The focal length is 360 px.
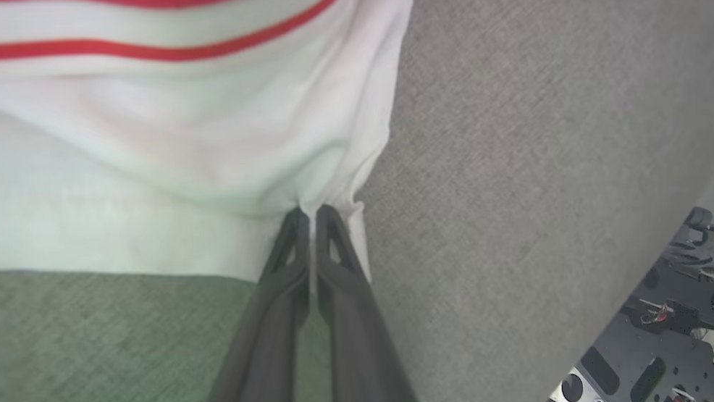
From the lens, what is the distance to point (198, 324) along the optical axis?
3.58 inches

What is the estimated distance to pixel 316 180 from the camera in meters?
0.10

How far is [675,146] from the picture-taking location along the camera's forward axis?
0.15 m

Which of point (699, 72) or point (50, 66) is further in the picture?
point (699, 72)

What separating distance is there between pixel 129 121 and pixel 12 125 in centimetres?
2.7

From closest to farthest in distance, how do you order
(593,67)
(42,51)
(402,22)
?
(42,51) → (402,22) → (593,67)

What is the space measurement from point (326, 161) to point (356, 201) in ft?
0.05

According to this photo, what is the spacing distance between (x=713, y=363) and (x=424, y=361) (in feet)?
1.75

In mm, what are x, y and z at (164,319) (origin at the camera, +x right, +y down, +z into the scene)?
(-50, 31, 88)

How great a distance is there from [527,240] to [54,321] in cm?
14.1

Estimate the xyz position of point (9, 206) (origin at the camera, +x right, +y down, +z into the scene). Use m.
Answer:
(-0.083, 0.001, 0.076)

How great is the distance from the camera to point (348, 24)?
10.0 cm

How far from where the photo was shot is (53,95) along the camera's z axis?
7.6 cm

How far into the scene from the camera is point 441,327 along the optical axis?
0.12 meters

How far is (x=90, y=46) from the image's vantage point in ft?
0.25

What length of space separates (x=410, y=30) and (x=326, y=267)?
7.7 centimetres

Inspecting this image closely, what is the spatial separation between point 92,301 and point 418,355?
0.09 metres

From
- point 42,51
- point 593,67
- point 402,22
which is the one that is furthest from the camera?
point 593,67

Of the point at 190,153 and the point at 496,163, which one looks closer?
the point at 190,153

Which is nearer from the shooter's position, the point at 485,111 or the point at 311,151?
the point at 311,151

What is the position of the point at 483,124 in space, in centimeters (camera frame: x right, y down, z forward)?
(4.1, -2.5, 11.8)

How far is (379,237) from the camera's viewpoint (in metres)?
0.11

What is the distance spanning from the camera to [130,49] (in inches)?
3.09
